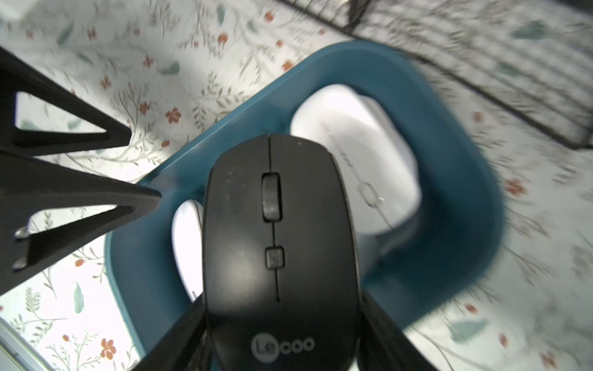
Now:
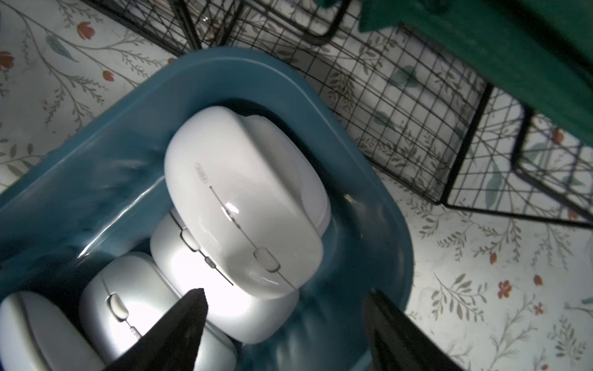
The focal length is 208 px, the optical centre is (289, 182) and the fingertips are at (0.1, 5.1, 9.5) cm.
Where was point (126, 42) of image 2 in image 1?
[293, 21]
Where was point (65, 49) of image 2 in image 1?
[257, 28]
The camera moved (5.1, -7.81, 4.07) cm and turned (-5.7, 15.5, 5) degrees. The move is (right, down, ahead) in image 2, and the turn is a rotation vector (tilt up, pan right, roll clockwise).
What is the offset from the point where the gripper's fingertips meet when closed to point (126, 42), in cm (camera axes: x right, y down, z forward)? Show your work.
Match in image 1: (293, 21)
Lens distortion: small
With the camera's turn undone = (293, 21) rotated by (5.7, -15.5, -5) degrees = (216, -20)
Shift in x = 216 − 126 = 90 px
Pixels from centre = 216 − 289 = -73 px
Depth = (focal length × move right − pixels from centre × move ahead) / shift = (208 × 5.1 − (-73) × 4.07) / 90 = (1060.8 − (-297.11)) / 90 = 1357.91 / 90 = 15.1 cm
Right of the camera ≈ -11.9 cm
Down from the camera ≈ -9.5 cm
Offset = (right, down, depth) − fingertips = (-11.9, -9.5, 15.1) − (0.1, 5.1, 9.5) = (-12.0, -14.6, 5.6) cm
Is that point where the fingertips would close? no
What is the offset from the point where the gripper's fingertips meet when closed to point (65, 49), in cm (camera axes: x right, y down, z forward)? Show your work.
Match in image 1: (257, 28)
Lens distortion: small
With the camera's turn undone = (257, 28) rotated by (5.7, -15.5, -5) degrees = (172, -18)
Shift in x = 172 − 65 = 107 px
Pixels from centre = 172 − 289 = -117 px
Depth = (focal length × move right − pixels from centre × move ahead) / shift = (208 × 5.1 − (-117) × 4.07) / 107 = (1060.8 − (-476.19)) / 107 = 1536.99 / 107 = 14.4 cm
Right of the camera ≈ -15.6 cm
Down from the camera ≈ -8.7 cm
Offset = (right, down, depth) − fingertips = (-15.6, -8.7, 14.4) − (0.1, 5.1, 9.5) = (-15.7, -13.8, 4.9) cm
Is that point where the fingertips would close? no
